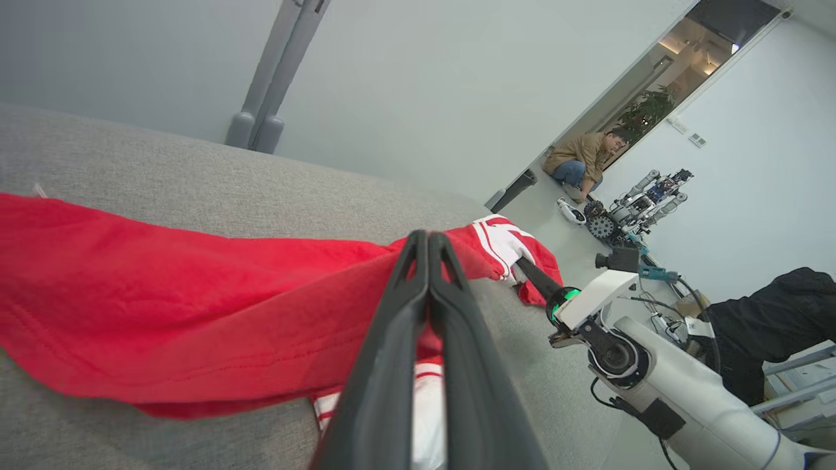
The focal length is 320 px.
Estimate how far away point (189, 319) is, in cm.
19.0
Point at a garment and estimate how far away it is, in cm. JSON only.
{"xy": [582, 149], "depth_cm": 321.0}
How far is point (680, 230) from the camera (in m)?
3.035
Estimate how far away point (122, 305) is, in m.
0.171
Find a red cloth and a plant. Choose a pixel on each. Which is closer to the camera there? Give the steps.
Red cloth: pixel (187, 324), depth ≈ 18.8 cm
Plant: pixel (654, 103), depth ≈ 324.4 cm
Depths: 18.8 < 324.4
Closer to the camera: red cloth
